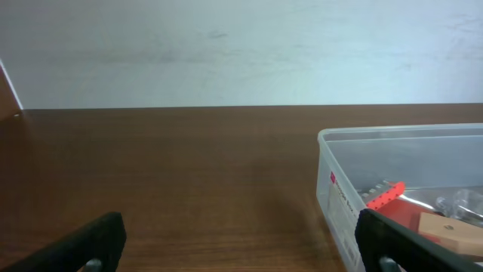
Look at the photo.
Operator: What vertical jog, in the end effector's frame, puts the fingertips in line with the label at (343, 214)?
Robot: Down 10.3 centimeters.
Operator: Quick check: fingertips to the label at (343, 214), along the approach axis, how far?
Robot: 11.2 centimeters.
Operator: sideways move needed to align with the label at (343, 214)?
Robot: Right 10.0 centimeters.
